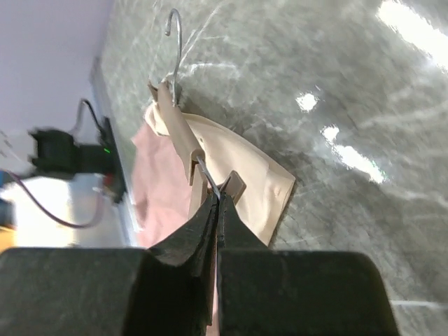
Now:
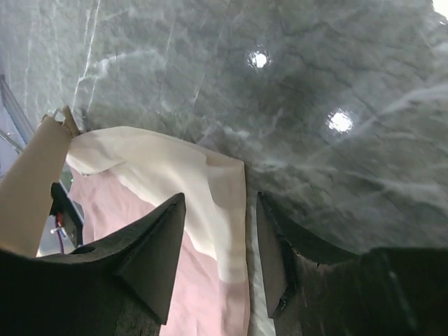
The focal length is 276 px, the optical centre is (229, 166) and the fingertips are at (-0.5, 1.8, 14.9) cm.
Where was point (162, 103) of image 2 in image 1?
[228, 101]
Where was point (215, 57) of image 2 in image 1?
[274, 79]
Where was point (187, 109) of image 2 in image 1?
[245, 108]
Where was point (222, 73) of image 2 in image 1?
[275, 89]
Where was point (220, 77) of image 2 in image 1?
[273, 91]
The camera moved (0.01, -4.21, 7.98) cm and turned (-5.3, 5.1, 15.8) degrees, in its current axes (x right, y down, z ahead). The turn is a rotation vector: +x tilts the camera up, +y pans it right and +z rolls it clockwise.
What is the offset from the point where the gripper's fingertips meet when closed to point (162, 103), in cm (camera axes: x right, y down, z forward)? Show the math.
In image 1: (228, 101)
Lens distortion: small
With the camera's turn undone = (228, 101) rotated by (5.3, -5.1, -15.8) degrees = (181, 79)
Disparity in y = 79 - 103 = -24 px
Pixels from centre = 79 - 166 = -87 px
Depth = (focal length * move down - pixels from centre * move ahead) / disparity = (276 * (-4.21) - (-87) * 7.98) / (-24) = (-1161.96 - (-694.26)) / (-24) = -467.7 / (-24) = 19.5 cm
Right of the camera = (x - centre x) * depth / focal length = (162 - 229) * 19.5 / 276 = -4.7 cm
Down from the camera = (y - centre y) * depth / focal length = (103 - 166) * 19.5 / 276 = -4.5 cm
From the fingertips = (right, down, depth) - fingertips = (-4.7, -4.5, 19.5) - (-0.5, 1.8, 14.9) = (-4.2, -6.3, 4.6) cm
If I closed now, would that point be between the fingertips? no
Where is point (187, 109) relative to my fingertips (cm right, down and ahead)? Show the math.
In image 1: (245, 108)
Lens distortion: small
With the camera's turn undone = (245, 108) rotated by (5.3, -5.1, -15.8) degrees = (200, 82)
Disparity in y = 82 - 109 = -27 px
Pixels from centre = 82 - 166 = -84 px
Depth = (focal length * move down - pixels from centre * move ahead) / disparity = (276 * (-4.21) - (-84) * 7.98) / (-27) = (-1161.96 - (-670.32)) / (-27) = -491.64 / (-27) = 18.2 cm
Right of the camera = (x - centre x) * depth / focal length = (187 - 229) * 18.2 / 276 = -2.8 cm
Down from the camera = (y - centre y) * depth / focal length = (109 - 166) * 18.2 / 276 = -3.8 cm
From the fingertips = (right, down, depth) - fingertips = (-2.8, -3.8, 18.2) - (-0.5, 1.8, 14.9) = (-2.3, -5.6, 3.3) cm
If I closed now, would that point be between the fingertips? no
